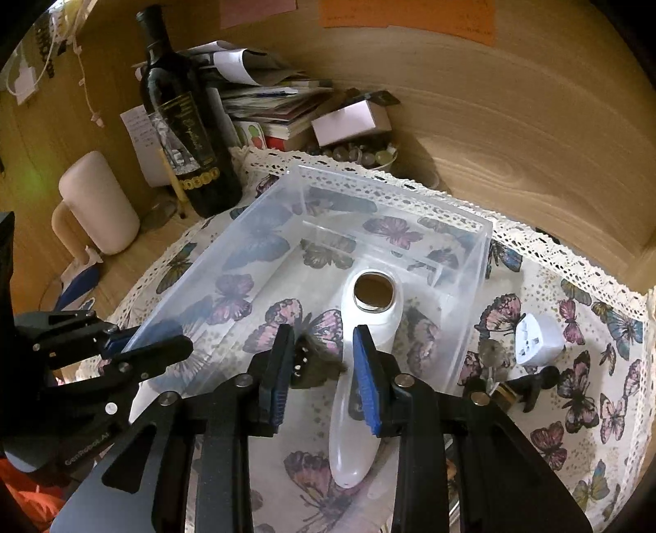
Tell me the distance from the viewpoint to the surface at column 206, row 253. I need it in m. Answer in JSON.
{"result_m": 0.150}
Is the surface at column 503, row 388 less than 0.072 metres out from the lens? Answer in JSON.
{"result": false}
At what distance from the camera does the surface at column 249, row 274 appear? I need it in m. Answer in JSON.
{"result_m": 0.203}
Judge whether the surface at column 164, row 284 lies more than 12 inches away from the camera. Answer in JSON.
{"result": false}
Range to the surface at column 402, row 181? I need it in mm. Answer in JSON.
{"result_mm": 235}
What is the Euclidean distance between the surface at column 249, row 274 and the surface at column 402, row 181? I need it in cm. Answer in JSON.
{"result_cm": 17.2}
